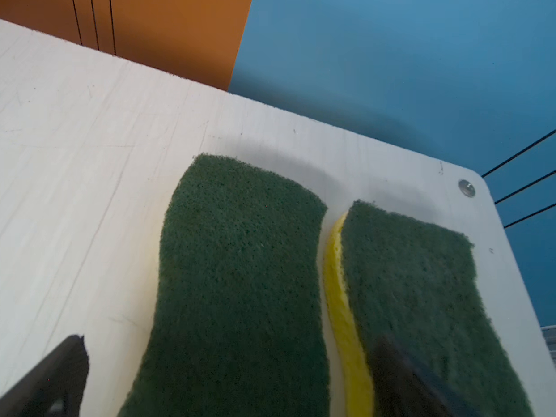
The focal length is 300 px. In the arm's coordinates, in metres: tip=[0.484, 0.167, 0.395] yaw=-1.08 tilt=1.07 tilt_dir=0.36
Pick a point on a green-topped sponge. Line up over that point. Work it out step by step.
Green-topped sponge: pixel (231, 383)
Going straight down, the gripper lands at: (225, 352)
Offset right in the picture ≈ 0.002 m
Offset up in the picture ≈ -0.008 m
Picture right, in the arm's axes = (cos(yaw), sin(yaw)) = (cos(-1.08), sin(-1.08)) = (0.471, -0.882)
Picture up, in the arm's axes = (-sin(yaw), cos(yaw)) = (0.882, 0.471)
Move = offset right × picture right + offset up × picture up = 0.002 × (0.471, -0.882) + (-0.008) × (0.882, 0.471) = (-0.006, -0.006) m
Target = tip + move = (0.484, 0.167) + (-0.006, -0.006) = (0.478, 0.161) m
Length of the move = √((-0.006)² + (-0.006)²) = 0.008 m
Already lined up (within 0.02 m)? 0.008 < 0.02, so yes
